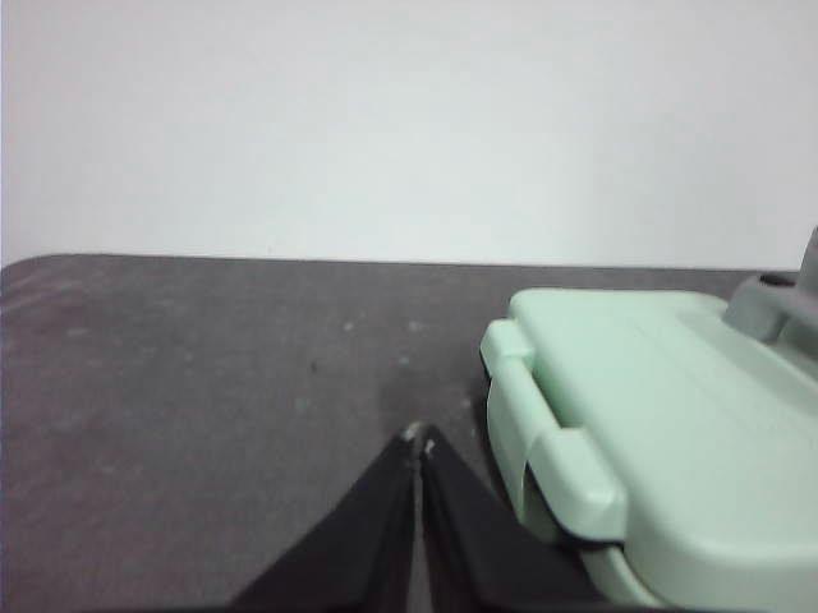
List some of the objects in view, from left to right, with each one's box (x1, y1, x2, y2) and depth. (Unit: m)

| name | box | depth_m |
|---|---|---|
| light green plastic case | [481, 289, 818, 613] | 0.267 |
| gray plastic object | [723, 227, 818, 342] | 0.353 |

